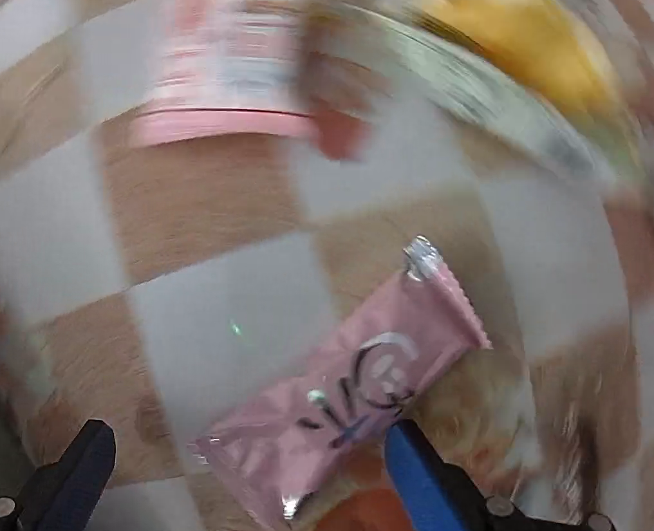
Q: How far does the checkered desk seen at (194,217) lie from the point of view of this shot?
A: around 12.5 cm
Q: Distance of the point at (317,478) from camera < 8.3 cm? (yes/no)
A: no
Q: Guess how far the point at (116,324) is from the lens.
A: around 11.7 cm
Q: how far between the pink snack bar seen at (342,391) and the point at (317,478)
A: around 3.0 cm
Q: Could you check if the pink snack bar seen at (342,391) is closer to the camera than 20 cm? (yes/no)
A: yes
